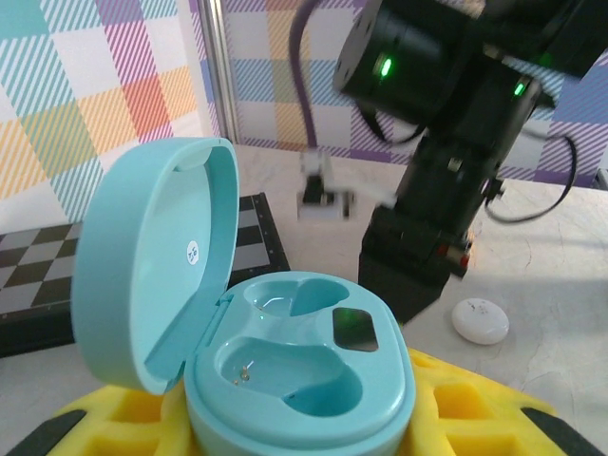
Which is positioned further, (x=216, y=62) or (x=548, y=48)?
(x=216, y=62)

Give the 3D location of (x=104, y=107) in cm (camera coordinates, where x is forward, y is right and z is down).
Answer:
(59.2, -31.1, -19.4)

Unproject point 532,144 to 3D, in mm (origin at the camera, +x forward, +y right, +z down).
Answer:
(650, 411, -148)

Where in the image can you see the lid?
[142,256]

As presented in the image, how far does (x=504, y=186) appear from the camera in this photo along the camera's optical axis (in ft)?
1.95

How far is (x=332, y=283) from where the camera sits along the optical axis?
0.311 feet

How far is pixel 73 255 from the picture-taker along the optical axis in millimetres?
430

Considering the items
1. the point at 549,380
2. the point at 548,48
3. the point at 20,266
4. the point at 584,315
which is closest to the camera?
the point at 548,48

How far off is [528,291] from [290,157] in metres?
0.48

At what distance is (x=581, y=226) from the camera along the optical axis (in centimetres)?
49.1

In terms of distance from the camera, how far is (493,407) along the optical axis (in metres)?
0.06

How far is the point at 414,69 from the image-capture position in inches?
8.14

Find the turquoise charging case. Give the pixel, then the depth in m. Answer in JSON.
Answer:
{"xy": [304, 380], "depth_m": 0.065}

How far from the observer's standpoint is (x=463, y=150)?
234 mm

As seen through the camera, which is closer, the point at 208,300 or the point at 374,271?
the point at 208,300

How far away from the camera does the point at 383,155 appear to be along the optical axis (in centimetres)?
77.9

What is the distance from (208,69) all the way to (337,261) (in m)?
0.57

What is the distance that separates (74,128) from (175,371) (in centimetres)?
60.7

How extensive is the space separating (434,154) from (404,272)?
8.0 cm
